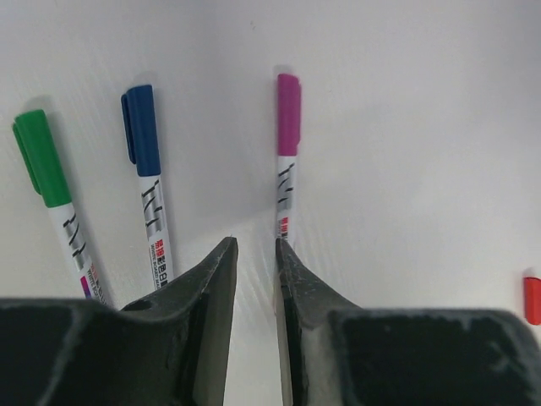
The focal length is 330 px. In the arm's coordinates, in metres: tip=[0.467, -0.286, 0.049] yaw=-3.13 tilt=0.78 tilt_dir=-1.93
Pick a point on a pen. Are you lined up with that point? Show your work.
Pen: at (30, 127)
Where the gripper would land if lowered vertically: (250, 228)
Offset right in the image ≈ -0.097 m
Offset up in the image ≈ 0.054 m
Image right, in the arm's axes = (cos(yaw), sin(yaw)) = (cos(-3.13), sin(-3.13)) = (-1.000, -0.012)
Image up, in the arm's axes = (-sin(yaw), cos(yaw)) = (0.012, -1.000)
Move = offset right * image right + offset up * image up = -0.097 * (-1.000, -0.012) + 0.054 * (0.012, -1.000) = (0.098, -0.053) m
Goal = tip + move = (0.467, -0.286) + (0.098, -0.053) = (0.565, -0.339) m
Distance to move = sqrt(0.098^2 + (-0.053)^2) = 0.111 m
Lined up (within 0.02 m)? 0.111 >= 0.02, so no
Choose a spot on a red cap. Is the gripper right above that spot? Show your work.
Red cap: at (532, 283)
Where the gripper would land if lowered vertically: (250, 228)
Offset right in the image ≈ 0.231 m
Offset up in the image ≈ -0.063 m
Image right, in the arm's axes = (cos(yaw), sin(yaw)) = (cos(-3.13), sin(-3.13)) = (-1.000, -0.012)
Image up, in the arm's axes = (-sin(yaw), cos(yaw)) = (0.012, -1.000)
Move = offset right * image right + offset up * image up = 0.231 * (-1.000, -0.012) + (-0.063) * (0.012, -1.000) = (-0.232, 0.060) m
Goal = tip + move = (0.467, -0.286) + (-0.232, 0.060) = (0.235, -0.226) m
Distance to move = sqrt((-0.232)^2 + 0.060^2) = 0.240 m
Lined up (within 0.02 m)? 0.240 >= 0.02, so no
